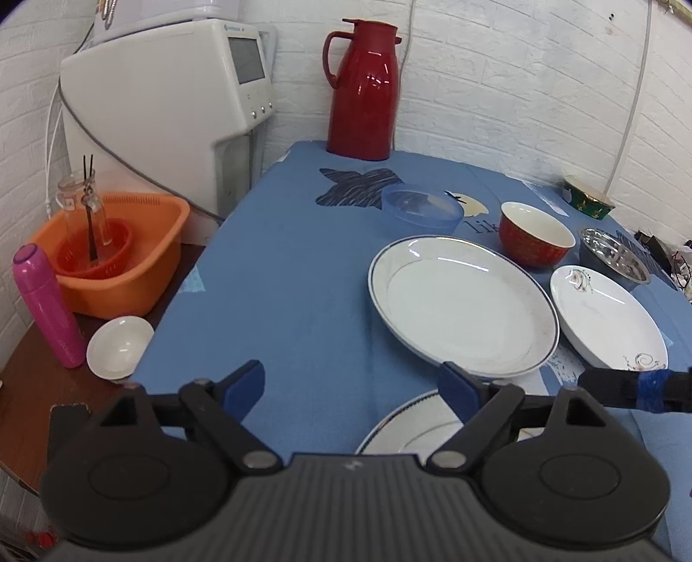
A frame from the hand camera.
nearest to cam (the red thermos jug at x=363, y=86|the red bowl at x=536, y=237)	The red bowl.
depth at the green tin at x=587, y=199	598 millimetres.
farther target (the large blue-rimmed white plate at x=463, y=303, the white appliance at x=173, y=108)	The white appliance.
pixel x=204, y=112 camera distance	440 millimetres.
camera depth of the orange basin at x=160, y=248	409 millimetres.
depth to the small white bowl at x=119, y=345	364 millimetres.
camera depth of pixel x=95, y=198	384 millimetres.
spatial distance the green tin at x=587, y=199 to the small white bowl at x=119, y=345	960 millimetres.
